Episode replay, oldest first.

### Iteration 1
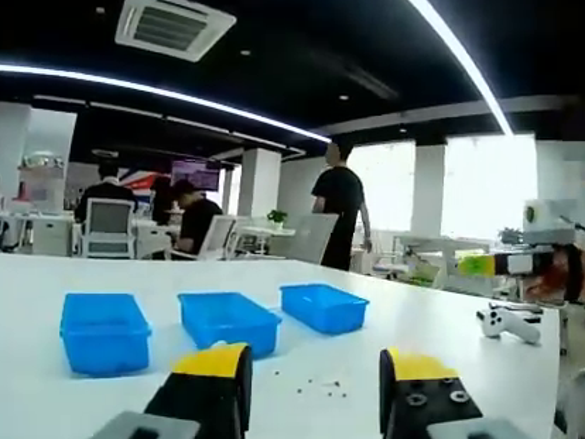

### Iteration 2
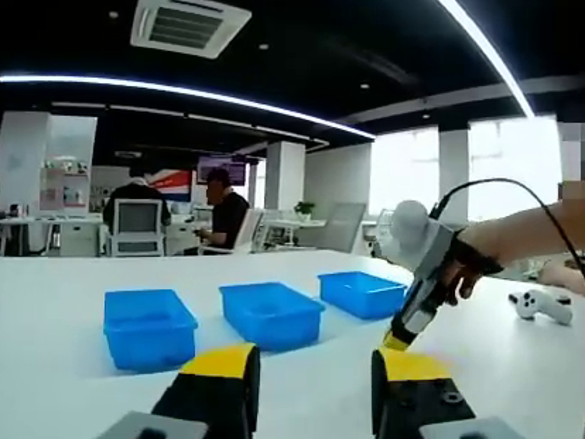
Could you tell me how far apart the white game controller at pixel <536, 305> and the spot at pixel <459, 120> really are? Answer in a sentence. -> The spot at pixel <459, 120> lies at a distance from the white game controller at pixel <536, 305> of about 14.3 ft.
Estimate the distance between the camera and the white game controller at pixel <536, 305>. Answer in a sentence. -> The depth of the white game controller at pixel <536, 305> is 1.4 ft.
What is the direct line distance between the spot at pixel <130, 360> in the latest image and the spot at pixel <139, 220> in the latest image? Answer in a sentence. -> Between the spot at pixel <130, 360> in the latest image and the spot at pixel <139, 220> in the latest image, the distance is 7.8 ft.
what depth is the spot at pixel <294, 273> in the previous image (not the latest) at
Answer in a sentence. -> The estimated depth of the spot at pixel <294, 273> in the previous image (not the latest) from the camera is 3.7 ft.
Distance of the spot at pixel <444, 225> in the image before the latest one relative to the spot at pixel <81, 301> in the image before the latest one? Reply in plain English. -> Straight-line distance, the spot at pixel <81, 301> in the image before the latest one to the spot at pixel <444, 225> in the image before the latest one: 15.2 ft.
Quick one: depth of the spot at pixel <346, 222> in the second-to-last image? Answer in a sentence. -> The camera is separated from the spot at pixel <346, 222> in the second-to-last image by 7.2 ft.
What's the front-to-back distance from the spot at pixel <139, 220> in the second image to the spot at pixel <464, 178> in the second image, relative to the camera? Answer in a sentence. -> How much farther the spot at pixel <464, 178> in the second image is than the spot at pixel <139, 220> in the second image from the camera: 4.9 ft.
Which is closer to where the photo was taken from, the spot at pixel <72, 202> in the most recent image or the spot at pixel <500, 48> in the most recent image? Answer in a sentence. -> Of the spot at pixel <72, 202> in the most recent image and the spot at pixel <500, 48> in the most recent image, the lower depth value goes to the spot at pixel <500, 48> in the most recent image.
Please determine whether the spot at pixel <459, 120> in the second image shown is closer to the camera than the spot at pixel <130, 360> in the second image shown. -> no
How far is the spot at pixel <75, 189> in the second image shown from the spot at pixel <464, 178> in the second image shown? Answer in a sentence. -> The segment joining the spot at pixel <75, 189> in the second image shown and the spot at pixel <464, 178> in the second image shown has a length of 17.4 ft.
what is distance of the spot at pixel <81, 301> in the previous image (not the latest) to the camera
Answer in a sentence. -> From the lens, the spot at pixel <81, 301> in the previous image (not the latest) is about 1.3 ft away.
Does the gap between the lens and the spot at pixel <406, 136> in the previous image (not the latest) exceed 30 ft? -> no
